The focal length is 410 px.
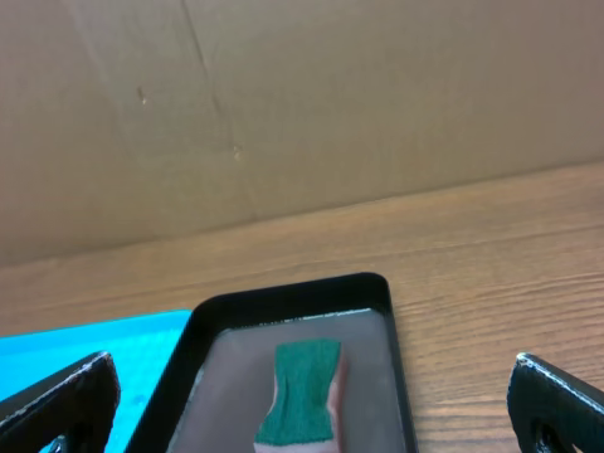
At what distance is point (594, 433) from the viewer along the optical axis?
66 millimetres

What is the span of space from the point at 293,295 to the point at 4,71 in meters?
0.53

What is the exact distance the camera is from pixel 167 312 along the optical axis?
1.477ft

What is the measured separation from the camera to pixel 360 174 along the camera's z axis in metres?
0.61

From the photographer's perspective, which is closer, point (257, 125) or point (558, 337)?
point (558, 337)

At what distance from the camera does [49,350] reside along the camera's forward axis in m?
0.47

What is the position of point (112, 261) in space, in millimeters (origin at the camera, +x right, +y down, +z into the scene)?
(-303, 55, 659)

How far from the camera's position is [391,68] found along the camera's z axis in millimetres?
531

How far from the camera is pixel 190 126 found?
592 mm

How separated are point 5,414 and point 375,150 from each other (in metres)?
0.56

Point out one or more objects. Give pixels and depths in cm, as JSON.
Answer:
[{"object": "sponge", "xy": [305, 393], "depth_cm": 28.7}, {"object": "tray", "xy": [39, 356], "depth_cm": 45.7}]

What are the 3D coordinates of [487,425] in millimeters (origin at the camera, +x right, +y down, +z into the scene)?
(122, 131, 264)

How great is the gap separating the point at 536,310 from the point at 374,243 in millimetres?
207

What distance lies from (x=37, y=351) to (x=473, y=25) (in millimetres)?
648

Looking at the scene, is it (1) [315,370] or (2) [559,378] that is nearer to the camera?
(2) [559,378]

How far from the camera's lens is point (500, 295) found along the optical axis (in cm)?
37.1

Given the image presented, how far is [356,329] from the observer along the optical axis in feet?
1.23

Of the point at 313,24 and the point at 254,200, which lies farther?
the point at 254,200
